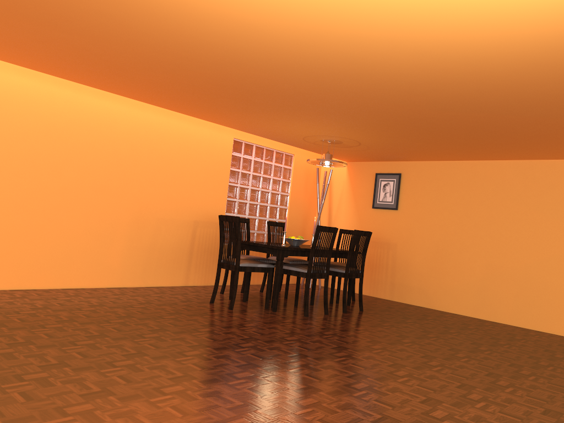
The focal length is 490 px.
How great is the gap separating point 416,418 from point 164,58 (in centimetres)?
243

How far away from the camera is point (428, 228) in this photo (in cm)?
572

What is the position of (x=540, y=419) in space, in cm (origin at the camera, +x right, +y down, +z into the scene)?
(119, 96, 225)

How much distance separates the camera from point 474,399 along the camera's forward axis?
8.06 feet

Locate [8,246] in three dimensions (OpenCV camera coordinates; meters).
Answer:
(-2.22, 0.28, 3.97)

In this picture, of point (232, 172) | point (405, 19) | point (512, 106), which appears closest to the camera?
point (405, 19)

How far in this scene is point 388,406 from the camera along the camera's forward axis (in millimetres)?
2218

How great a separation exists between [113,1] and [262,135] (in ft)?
10.1

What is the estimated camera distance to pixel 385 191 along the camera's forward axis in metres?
6.14

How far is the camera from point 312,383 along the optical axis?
95.7 inches

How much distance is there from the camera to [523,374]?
305cm

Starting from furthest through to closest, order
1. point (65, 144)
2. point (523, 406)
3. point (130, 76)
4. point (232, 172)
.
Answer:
point (232, 172), point (65, 144), point (130, 76), point (523, 406)

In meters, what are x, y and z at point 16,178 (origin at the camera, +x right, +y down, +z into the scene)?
(-2.17, -0.27, 3.98)

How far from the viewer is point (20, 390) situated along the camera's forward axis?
1.94m

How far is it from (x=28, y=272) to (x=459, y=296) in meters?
4.32

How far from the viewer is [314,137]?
512cm

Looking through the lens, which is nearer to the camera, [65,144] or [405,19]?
[405,19]

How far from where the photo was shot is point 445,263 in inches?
219

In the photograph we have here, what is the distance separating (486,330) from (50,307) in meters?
3.74

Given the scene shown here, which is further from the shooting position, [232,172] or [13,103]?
[232,172]

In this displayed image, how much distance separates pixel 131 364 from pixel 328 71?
6.46 ft

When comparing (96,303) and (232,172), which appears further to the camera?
(232,172)

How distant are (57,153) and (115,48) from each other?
1648mm
